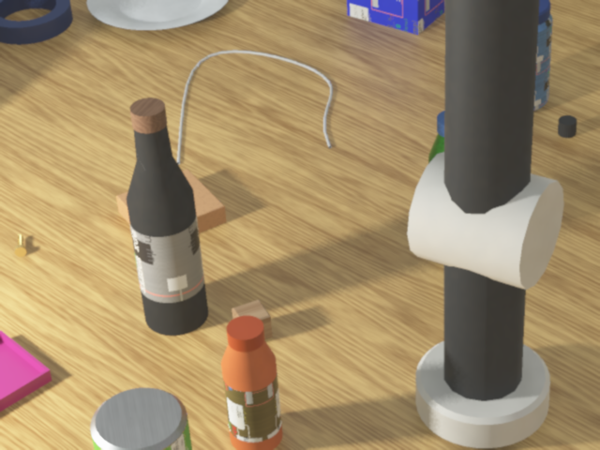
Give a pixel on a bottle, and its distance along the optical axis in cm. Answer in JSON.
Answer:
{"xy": [251, 386], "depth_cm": 117.3}

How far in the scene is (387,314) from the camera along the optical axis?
1.354 meters

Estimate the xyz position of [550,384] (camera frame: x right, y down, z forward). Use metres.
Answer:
(0.218, 0.139, 1.266)

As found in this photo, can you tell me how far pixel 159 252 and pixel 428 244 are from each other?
0.918 feet

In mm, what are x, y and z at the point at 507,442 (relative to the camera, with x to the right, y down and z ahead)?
(172, 180, 1204)

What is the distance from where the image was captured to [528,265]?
1.103 m

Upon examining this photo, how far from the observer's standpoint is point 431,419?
1.217 m

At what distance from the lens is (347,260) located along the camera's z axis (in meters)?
1.423

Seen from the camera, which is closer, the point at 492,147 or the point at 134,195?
the point at 492,147

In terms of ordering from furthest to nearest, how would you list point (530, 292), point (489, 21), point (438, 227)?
point (530, 292) > point (438, 227) > point (489, 21)

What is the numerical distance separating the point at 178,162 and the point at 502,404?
1.728 feet

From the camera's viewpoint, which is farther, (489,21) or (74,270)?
(74,270)

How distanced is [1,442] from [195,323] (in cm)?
21.0

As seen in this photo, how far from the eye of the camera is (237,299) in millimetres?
1384

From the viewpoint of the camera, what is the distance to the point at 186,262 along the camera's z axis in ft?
4.278

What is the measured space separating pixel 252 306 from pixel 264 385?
0.543ft

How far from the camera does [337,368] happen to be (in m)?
1.298

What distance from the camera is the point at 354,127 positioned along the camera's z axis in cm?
161.2
